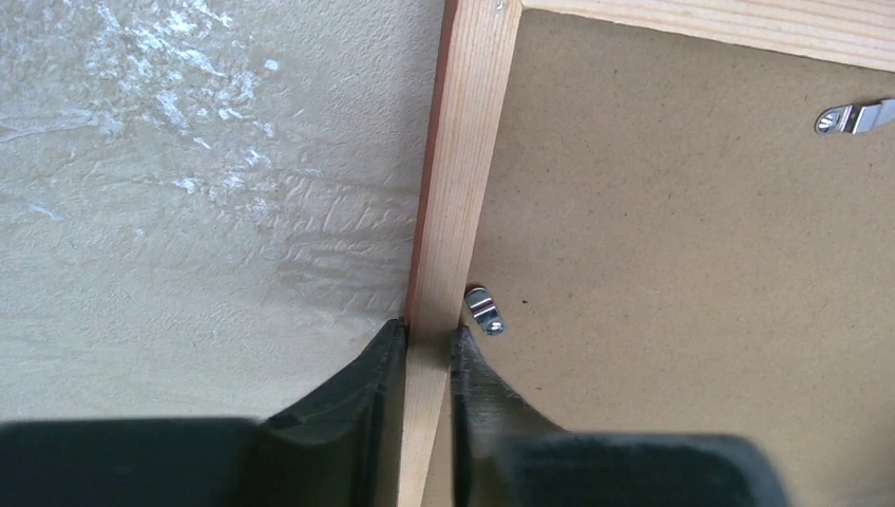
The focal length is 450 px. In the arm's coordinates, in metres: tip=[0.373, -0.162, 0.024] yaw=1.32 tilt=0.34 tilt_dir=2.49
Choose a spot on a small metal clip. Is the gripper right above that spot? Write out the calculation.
Small metal clip: at (483, 310)
Where the gripper would land: (430, 332)
Offset right in the image ≈ 0.018 m
Offset up in the image ≈ 0.008 m
Image right, in the arm's axes = (cos(yaw), sin(yaw)) = (cos(1.32), sin(1.32)) = (0.248, 0.969)
Image up, in the arm's axes = (-sin(yaw), cos(yaw)) = (-0.969, 0.248)
Move = offset right × image right + offset up × image up = 0.018 × (0.248, 0.969) + 0.008 × (-0.969, 0.248) = (-0.003, 0.019) m
Goal = tip + move = (0.373, -0.162) + (-0.003, 0.019) = (0.370, -0.143) m
Distance to move = √((-0.003)² + 0.019²) = 0.019 m
Lined up (within 0.02 m)? 0.019 < 0.02, so yes
